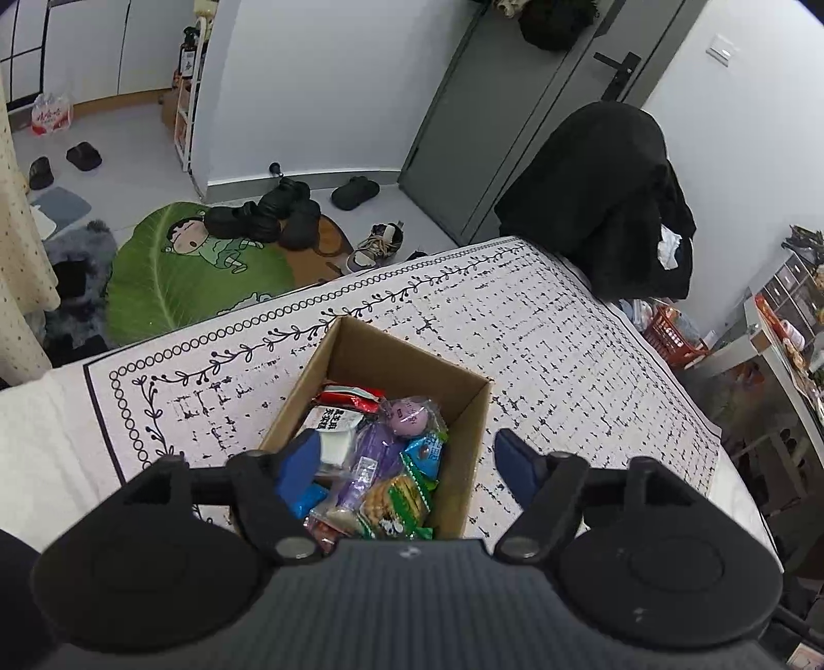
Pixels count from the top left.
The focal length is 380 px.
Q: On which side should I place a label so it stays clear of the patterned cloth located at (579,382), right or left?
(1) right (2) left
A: 2
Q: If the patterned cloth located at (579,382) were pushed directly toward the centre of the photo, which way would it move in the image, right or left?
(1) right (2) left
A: 2
